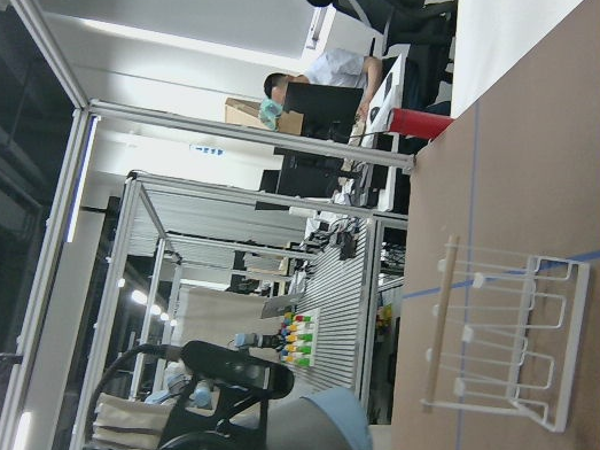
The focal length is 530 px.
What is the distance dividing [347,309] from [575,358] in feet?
4.998

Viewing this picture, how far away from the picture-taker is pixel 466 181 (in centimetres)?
114.3

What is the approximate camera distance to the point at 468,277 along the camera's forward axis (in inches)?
41.85

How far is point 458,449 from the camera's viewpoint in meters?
1.005

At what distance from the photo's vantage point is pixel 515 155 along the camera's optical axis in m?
0.941

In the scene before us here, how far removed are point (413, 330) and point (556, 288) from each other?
607 millimetres

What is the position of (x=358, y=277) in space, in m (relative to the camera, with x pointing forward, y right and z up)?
(2.107, 0.234, -0.208)

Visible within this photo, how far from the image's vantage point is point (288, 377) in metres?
0.403

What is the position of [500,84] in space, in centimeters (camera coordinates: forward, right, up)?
(104.4, 40.2, 28.1)

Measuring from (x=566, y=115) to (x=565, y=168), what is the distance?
8.6 cm

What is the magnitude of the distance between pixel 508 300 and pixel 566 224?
18.7 cm

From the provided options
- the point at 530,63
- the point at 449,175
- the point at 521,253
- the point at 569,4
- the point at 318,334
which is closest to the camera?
the point at 521,253

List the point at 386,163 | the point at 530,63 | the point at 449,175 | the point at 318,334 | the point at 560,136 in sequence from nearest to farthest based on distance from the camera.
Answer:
the point at 560,136, the point at 530,63, the point at 449,175, the point at 386,163, the point at 318,334

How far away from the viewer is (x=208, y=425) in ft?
1.242

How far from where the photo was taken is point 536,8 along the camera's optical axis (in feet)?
3.681

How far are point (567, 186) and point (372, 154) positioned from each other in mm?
748

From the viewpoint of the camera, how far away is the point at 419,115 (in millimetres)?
1370

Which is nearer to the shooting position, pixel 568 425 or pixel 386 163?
pixel 568 425

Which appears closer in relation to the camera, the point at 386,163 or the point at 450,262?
the point at 450,262

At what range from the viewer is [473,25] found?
4.807 ft

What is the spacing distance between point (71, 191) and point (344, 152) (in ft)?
2.385

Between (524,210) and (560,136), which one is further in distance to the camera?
(524,210)

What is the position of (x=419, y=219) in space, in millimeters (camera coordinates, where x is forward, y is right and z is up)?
(1416, 322, 14)
